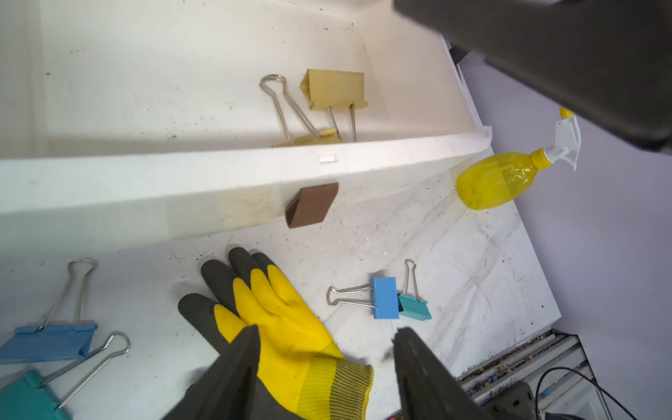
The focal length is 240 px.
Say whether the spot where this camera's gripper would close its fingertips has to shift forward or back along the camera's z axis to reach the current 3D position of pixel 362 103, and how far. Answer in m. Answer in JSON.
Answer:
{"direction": "forward", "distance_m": 0.099}

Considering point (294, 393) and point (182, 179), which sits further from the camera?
point (294, 393)

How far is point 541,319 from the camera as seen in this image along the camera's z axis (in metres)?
0.462

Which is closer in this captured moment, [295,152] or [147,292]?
[295,152]

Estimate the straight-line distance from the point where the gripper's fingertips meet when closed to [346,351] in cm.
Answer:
23.5

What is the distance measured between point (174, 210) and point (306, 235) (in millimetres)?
240

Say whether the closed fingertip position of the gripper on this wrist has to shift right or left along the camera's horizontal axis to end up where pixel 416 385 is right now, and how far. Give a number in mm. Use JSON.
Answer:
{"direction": "right", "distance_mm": 28}

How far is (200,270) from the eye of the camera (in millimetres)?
262

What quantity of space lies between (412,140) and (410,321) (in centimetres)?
30.1

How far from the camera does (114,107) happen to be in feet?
0.427

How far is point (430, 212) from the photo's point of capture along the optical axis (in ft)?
1.422

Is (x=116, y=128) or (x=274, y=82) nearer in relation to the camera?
(x=116, y=128)

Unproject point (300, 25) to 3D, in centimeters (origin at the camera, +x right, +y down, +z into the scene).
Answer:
(-2.6, -14.7, 20.4)

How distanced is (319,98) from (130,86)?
115 mm

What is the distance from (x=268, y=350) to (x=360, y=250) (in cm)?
17.4

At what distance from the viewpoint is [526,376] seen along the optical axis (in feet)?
1.323

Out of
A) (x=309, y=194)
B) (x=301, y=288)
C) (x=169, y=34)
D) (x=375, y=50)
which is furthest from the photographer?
(x=301, y=288)

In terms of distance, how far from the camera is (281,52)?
0.619ft

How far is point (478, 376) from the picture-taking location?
370 millimetres

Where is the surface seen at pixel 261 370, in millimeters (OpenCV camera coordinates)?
(-67, 147, 226)

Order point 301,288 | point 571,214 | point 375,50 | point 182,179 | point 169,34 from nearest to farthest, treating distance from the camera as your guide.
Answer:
1. point 182,179
2. point 169,34
3. point 375,50
4. point 301,288
5. point 571,214

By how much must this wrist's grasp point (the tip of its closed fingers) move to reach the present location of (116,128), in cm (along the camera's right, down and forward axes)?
(-11.7, -9.0, 3.3)

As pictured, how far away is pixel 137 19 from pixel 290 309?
26.1 centimetres

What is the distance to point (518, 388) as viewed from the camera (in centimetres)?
37.7

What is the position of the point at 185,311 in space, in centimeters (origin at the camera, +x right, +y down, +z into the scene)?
(-13.7, 9.2, 22.1)

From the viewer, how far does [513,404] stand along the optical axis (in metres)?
0.368

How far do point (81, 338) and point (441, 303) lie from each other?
1.419 ft
